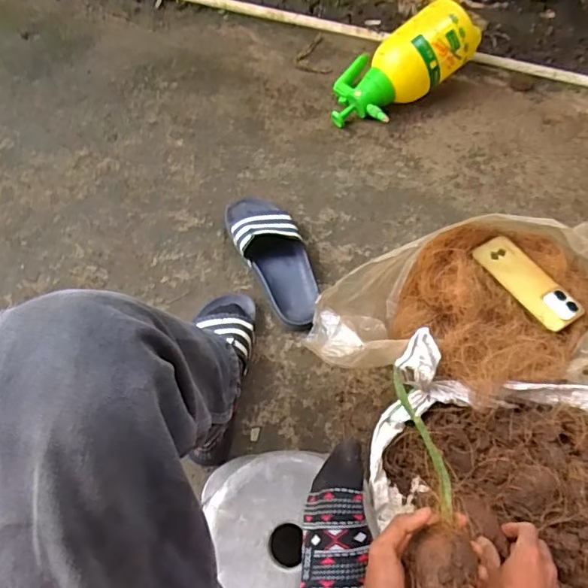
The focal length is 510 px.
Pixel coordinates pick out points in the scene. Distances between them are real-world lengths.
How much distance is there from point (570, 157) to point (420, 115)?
0.286 m

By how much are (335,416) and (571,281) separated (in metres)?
0.397

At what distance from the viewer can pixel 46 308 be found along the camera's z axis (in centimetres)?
26.3

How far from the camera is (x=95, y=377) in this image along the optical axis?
0.823ft

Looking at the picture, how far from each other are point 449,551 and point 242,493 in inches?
8.85

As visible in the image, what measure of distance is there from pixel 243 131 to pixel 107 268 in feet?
1.175

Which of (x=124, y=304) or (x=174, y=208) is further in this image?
(x=174, y=208)

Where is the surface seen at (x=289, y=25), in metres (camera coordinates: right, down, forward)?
(-0.010, -0.573, 1.088)

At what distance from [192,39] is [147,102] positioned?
0.621 feet

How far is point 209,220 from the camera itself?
884mm

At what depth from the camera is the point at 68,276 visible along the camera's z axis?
829 mm

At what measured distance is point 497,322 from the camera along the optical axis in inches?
27.58

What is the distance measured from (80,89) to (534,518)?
104.0 cm

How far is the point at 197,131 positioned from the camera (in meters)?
0.958

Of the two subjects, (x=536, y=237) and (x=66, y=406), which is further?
(x=536, y=237)

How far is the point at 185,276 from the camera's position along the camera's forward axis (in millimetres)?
837

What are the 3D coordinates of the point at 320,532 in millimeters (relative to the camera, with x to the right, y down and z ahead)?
(27, 239, 510)

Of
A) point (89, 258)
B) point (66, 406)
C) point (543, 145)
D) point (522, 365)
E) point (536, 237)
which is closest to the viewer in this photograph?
point (66, 406)

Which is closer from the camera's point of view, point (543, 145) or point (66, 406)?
point (66, 406)

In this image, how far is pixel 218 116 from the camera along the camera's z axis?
0.975 meters

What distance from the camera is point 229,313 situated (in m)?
0.764

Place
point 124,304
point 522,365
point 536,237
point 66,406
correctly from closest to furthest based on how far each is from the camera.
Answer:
point 66,406 < point 124,304 < point 522,365 < point 536,237

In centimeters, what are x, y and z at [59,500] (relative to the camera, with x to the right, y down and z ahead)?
(-11.0, 9.7, 23.9)
